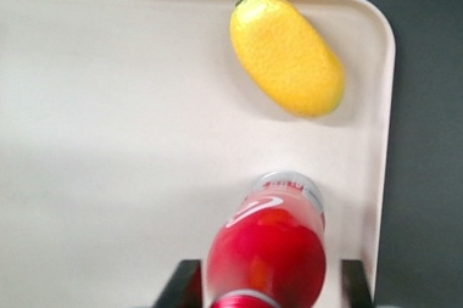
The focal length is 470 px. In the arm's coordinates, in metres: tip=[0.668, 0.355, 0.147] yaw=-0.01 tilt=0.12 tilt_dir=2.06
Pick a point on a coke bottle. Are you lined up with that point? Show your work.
Coke bottle: at (265, 268)
Going straight down, the gripper lands at: (264, 283)
Offset right in the image ≈ 0.000 m
Offset up in the image ≈ 0.004 m
Image right, in the arm's axes = (cos(yaw), sin(yaw)) = (cos(-0.01), sin(-0.01)) = (1.000, -0.010)
Image up, in the arm's axes = (-sin(yaw), cos(yaw)) = (0.010, 1.000)
Move = offset right × image right + offset up × image up = 0.000 × (1.000, -0.010) + 0.004 × (0.010, 1.000) = (0.000, 0.004) m
Goal = tip + move = (0.668, 0.355) + (0.000, 0.004) = (0.668, 0.359) m
Distance to move = √(0.000² + 0.004²) = 0.004 m
Lined up (within 0.02 m)? 0.004 < 0.02, so yes
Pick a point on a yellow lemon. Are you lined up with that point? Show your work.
Yellow lemon: at (286, 56)
Going straight down, the gripper lands at: (264, 283)
Offset right in the image ≈ 0.001 m
Offset up in the image ≈ 0.088 m
Image right, in the arm's axes = (cos(yaw), sin(yaw)) = (cos(-0.01), sin(-0.01)) = (1.000, -0.010)
Image up, in the arm's axes = (-sin(yaw), cos(yaw)) = (0.010, 1.000)
Move = offset right × image right + offset up × image up = 0.001 × (1.000, -0.010) + 0.088 × (0.010, 1.000) = (0.002, 0.088) m
Goal = tip + move = (0.668, 0.355) + (0.002, 0.088) = (0.670, 0.443) m
Distance to move = √(0.002² + 0.088²) = 0.088 m
Lined up (within 0.02 m)? 0.088 ≥ 0.02, so no
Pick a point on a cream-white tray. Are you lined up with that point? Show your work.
Cream-white tray: at (82, 134)
Going straight down, the gripper lands at: (264, 283)
Offset right in the image ≈ -0.144 m
Offset up in the image ≈ 0.045 m
Image right, in the arm's axes = (cos(yaw), sin(yaw)) = (cos(-0.01), sin(-0.01)) = (1.000, -0.010)
Image up, in the arm's axes = (-sin(yaw), cos(yaw)) = (0.010, 1.000)
Move = offset right × image right + offset up × image up = -0.144 × (1.000, -0.010) + 0.045 × (0.010, 1.000) = (-0.144, 0.046) m
Goal = tip + move = (0.668, 0.355) + (-0.144, 0.046) = (0.524, 0.401) m
Distance to move = √((-0.144)² + 0.046²) = 0.151 m
Lined up (within 0.02 m)? 0.151 ≥ 0.02, so no
